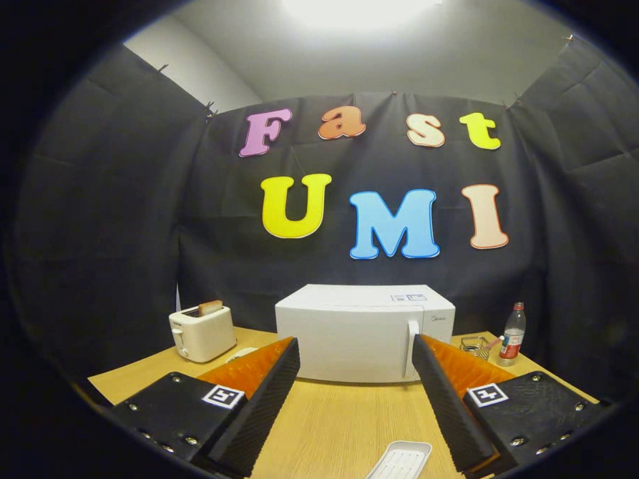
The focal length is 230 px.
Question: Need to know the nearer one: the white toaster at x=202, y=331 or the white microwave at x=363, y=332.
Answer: Should be the white microwave.

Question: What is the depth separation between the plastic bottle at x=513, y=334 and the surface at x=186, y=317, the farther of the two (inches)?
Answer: Around 5.8 inches, I think.

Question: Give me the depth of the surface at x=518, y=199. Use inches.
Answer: Around 26.8 inches.

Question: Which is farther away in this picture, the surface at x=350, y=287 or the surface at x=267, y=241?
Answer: The surface at x=267, y=241, it's more distant.

